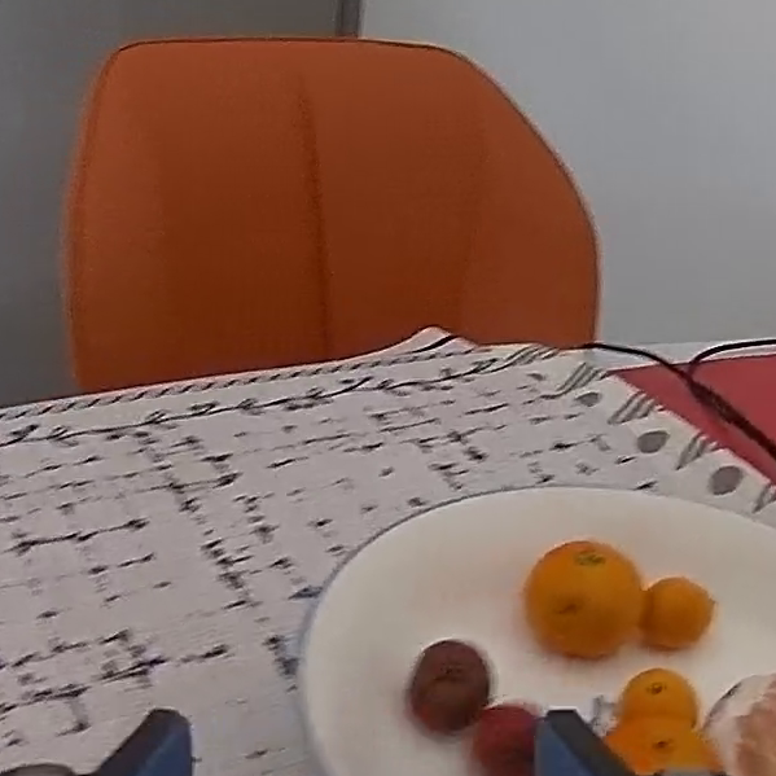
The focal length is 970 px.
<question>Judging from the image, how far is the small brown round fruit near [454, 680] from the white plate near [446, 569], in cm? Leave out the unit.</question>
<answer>5.0</answer>
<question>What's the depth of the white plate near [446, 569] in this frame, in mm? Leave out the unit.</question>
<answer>305</answer>
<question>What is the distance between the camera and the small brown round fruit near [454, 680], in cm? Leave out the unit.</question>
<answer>26.4</answer>
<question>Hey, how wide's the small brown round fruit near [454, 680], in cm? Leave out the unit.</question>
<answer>2.3</answer>
